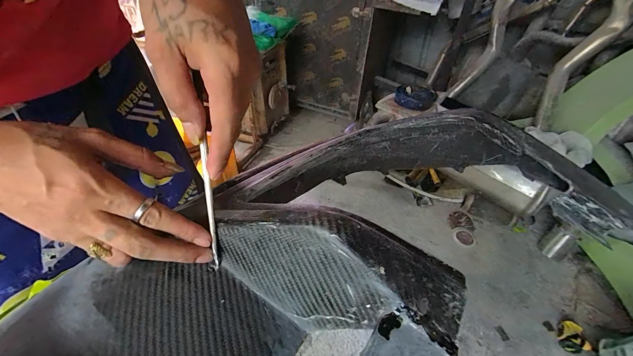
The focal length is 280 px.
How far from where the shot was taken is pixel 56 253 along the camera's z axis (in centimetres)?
37.9

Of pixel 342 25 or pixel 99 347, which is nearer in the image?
pixel 99 347

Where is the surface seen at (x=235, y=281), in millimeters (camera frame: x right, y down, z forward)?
(-67, 85, 231)

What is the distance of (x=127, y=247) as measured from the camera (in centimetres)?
19.9

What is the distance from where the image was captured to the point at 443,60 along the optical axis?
2.110 meters

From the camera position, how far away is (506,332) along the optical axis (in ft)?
3.194

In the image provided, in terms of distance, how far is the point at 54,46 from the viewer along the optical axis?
25.5 cm

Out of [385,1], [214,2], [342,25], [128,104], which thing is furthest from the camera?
[342,25]

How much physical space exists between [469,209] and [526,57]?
3.878 ft

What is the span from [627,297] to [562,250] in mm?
262

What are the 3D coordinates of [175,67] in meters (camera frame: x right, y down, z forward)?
(-0.094, -0.074, 0.189)

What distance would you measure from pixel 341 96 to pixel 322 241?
75.16 inches

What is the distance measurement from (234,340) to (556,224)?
148.9 centimetres

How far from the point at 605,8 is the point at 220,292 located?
8.583ft

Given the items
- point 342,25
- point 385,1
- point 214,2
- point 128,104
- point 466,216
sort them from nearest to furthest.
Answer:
1. point 214,2
2. point 128,104
3. point 466,216
4. point 385,1
5. point 342,25

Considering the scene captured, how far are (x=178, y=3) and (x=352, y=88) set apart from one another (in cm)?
185.5

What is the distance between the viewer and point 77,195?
0.620 ft

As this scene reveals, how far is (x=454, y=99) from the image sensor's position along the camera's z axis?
1.510 meters

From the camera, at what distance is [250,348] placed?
0.200m

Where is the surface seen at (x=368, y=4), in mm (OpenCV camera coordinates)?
(299, -1004, 1624)

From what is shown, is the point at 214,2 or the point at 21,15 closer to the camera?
the point at 214,2

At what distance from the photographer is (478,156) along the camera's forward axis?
1.714 feet

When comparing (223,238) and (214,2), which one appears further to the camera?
(223,238)
